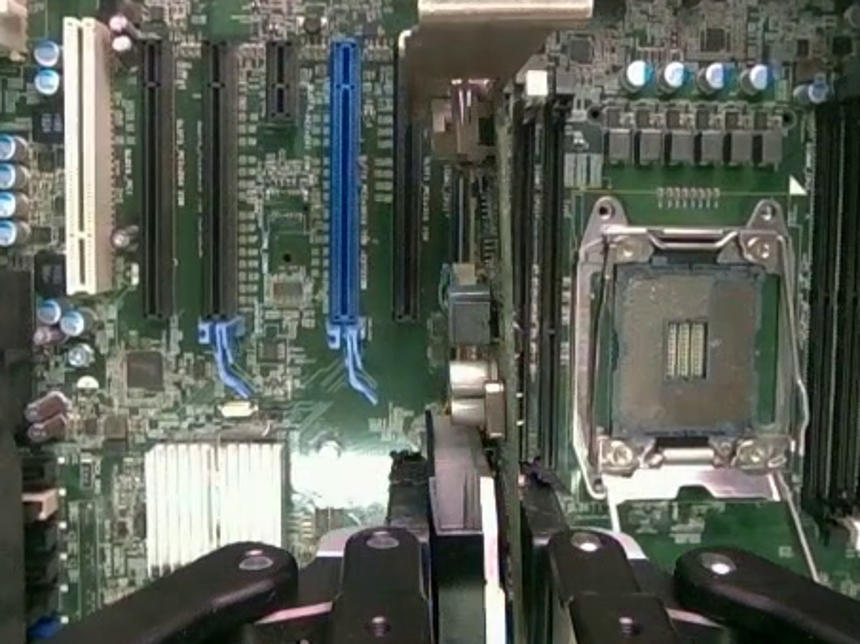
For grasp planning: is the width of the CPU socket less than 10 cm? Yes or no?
yes
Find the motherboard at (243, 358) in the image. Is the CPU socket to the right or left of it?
right
